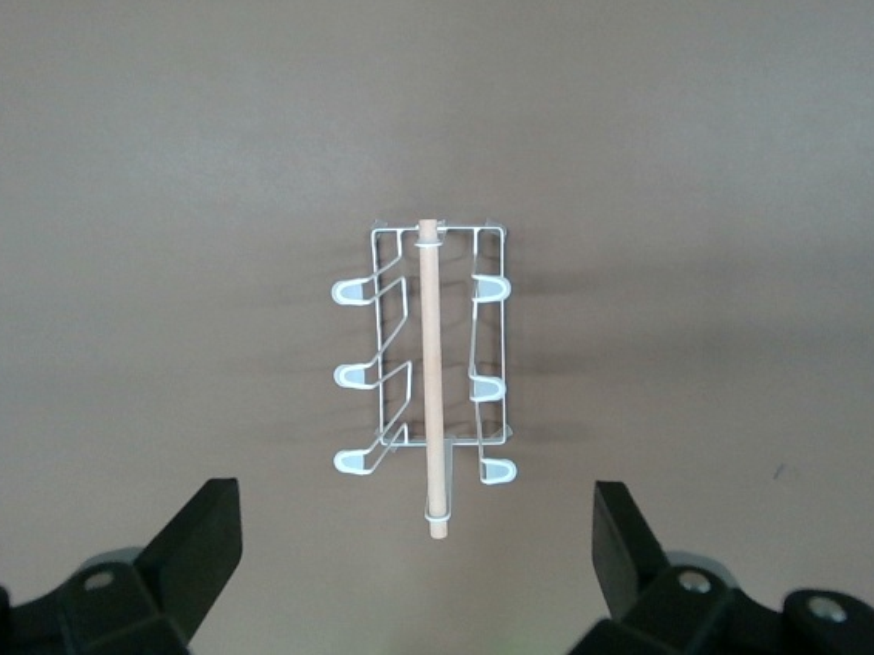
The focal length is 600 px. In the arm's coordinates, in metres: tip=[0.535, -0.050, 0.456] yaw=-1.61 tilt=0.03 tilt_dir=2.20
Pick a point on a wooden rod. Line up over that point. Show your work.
Wooden rod: at (426, 226)
Going straight down, the gripper lands at: (455, 303)
Gap right in the picture ≈ -0.015 m
Gap up in the picture ≈ 0.079 m
Picture right, in the arm's axes = (cos(yaw), sin(yaw)) = (cos(-1.61), sin(-1.61)) = (-0.039, -0.999)
Picture up, in the arm's axes = (-sin(yaw), cos(yaw)) = (0.999, -0.039)
Move = gap right * picture right + gap up * picture up = -0.015 * (-0.039, -0.999) + 0.079 * (0.999, -0.039) = (0.080, 0.012) m
New position = tip + move = (0.535, -0.050) + (0.080, 0.012) = (0.615, -0.038) m
Distance to move = sqrt(0.080^2 + 0.012^2) = 0.081 m
Lined up before the move (within 0.02 m)? 0.081 >= 0.02, so no
